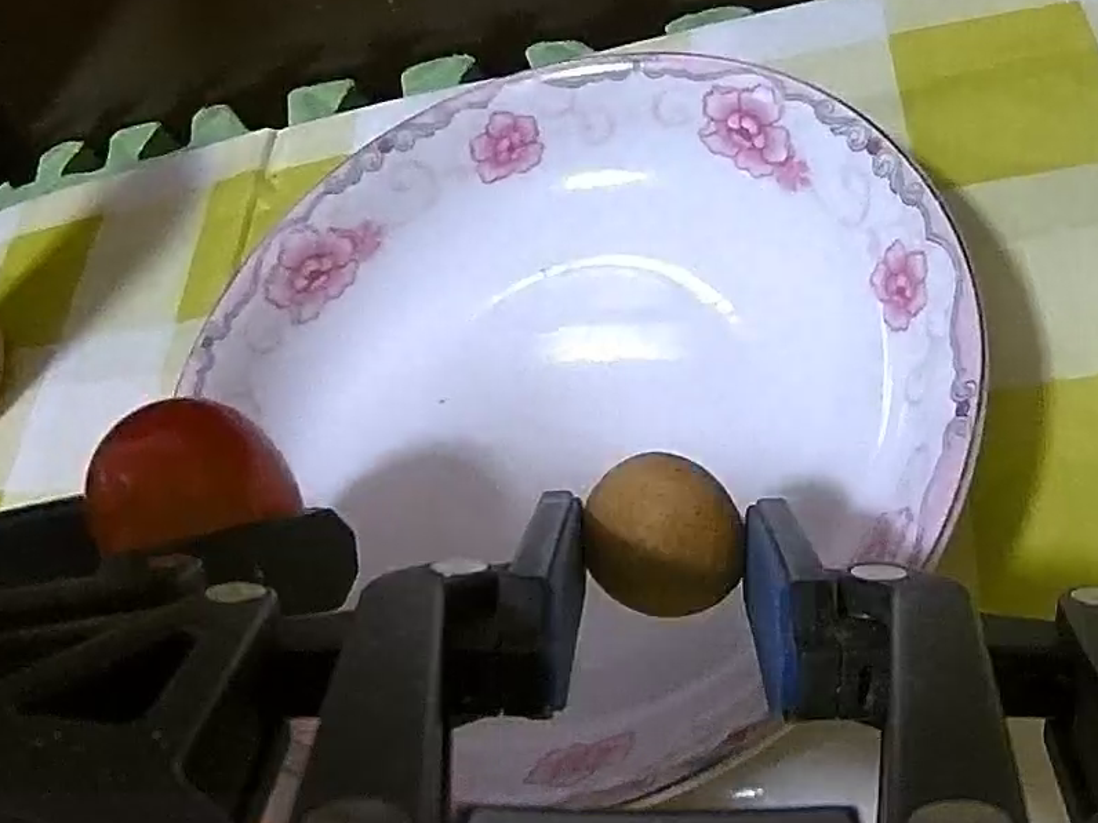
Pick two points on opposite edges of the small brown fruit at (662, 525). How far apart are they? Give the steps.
Real size: about 2.3 cm
Edge pixels: (660, 452), (666, 617)
Size in pixels = sqrt((666 - 660)^2 + (617 - 452)^2) = 165 px
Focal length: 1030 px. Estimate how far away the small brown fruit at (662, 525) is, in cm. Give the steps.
Depth = focal length * real size / size in pixels = 1030 * 2.3 / 165 = 14.4 cm
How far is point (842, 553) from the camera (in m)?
0.179
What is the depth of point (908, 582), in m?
0.096
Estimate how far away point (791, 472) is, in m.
0.201
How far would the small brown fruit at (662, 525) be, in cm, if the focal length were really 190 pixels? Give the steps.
Depth = focal length * real size / size in pixels = 190 * 2.3 / 165 = 2.6 cm
